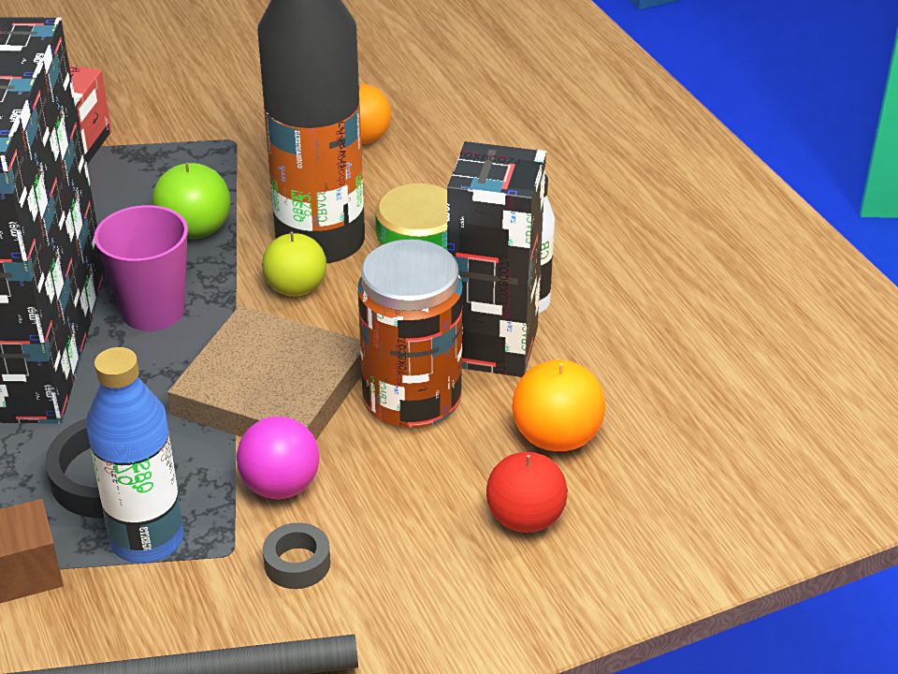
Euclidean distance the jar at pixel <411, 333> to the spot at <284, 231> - 0.3 m
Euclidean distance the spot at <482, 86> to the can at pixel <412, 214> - 0.3 m
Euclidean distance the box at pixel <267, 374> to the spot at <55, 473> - 0.2 m
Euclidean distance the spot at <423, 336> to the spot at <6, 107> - 0.4 m
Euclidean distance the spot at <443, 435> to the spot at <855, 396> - 0.4 m
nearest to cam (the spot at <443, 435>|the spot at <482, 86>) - the spot at <443, 435>
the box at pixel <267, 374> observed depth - 1.4 m
